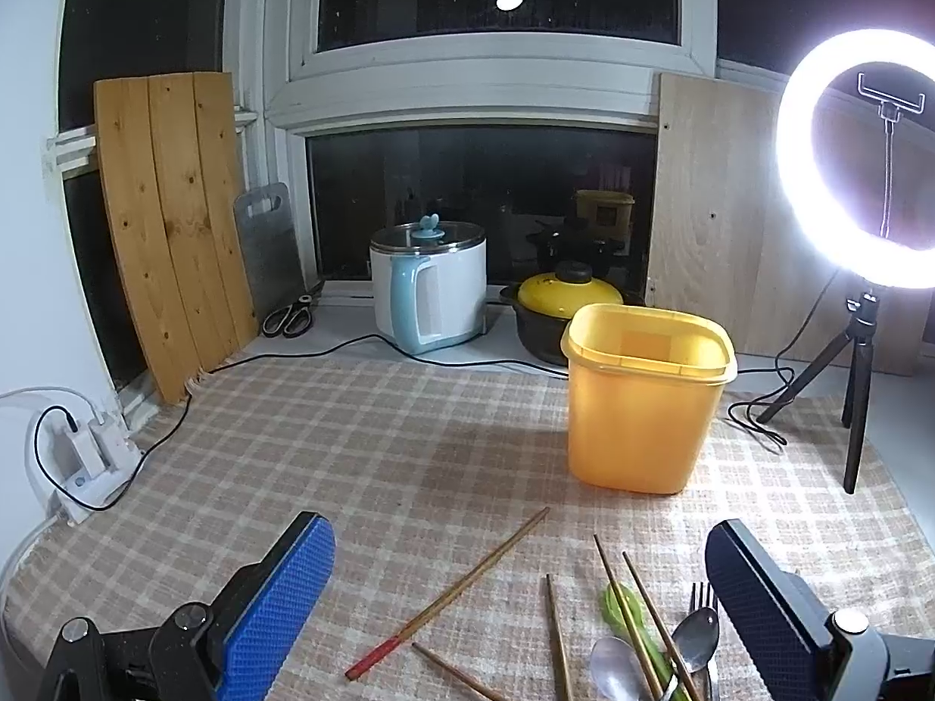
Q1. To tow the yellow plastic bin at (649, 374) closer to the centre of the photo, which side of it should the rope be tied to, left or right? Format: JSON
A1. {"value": "left"}

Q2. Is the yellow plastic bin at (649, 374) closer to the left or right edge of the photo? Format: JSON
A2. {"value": "right"}

